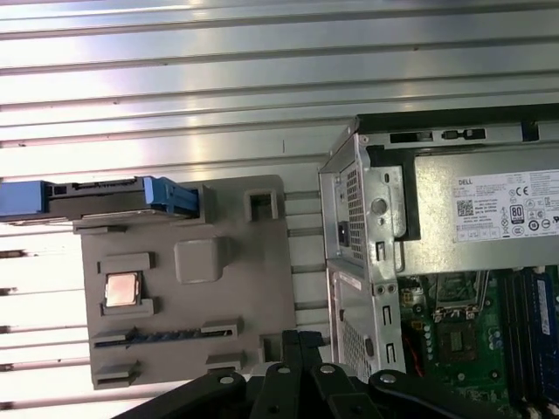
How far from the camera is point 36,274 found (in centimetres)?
37.0

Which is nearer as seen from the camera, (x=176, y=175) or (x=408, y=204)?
(x=408, y=204)

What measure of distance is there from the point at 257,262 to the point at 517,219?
0.23 metres

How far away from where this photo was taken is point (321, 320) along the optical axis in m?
0.37

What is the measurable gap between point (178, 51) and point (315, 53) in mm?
152

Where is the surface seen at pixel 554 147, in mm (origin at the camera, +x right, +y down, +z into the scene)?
(180, -44, 223)

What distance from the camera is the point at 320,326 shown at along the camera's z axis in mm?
372

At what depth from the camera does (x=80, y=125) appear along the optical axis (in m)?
0.38

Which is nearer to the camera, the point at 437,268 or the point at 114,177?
the point at 437,268

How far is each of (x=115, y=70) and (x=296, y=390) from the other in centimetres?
39.6

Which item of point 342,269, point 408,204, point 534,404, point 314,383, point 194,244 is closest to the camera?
point 314,383

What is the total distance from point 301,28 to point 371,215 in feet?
0.91

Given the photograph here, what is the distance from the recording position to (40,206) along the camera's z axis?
0.21 meters

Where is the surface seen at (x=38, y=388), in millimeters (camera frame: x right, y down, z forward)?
(-255, 186, 365)

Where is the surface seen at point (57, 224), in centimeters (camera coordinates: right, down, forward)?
(-23.9, 1.1, 37.1)

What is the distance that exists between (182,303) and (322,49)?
317mm

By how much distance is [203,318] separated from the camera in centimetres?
36.3

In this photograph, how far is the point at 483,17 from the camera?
1.281 ft

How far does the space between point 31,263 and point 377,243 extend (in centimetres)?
36.6

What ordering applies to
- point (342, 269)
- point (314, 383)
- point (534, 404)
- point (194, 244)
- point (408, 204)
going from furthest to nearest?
point (534, 404), point (342, 269), point (194, 244), point (408, 204), point (314, 383)

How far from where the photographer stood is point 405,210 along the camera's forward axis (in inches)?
8.22

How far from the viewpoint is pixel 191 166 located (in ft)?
1.24

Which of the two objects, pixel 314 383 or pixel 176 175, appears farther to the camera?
pixel 176 175
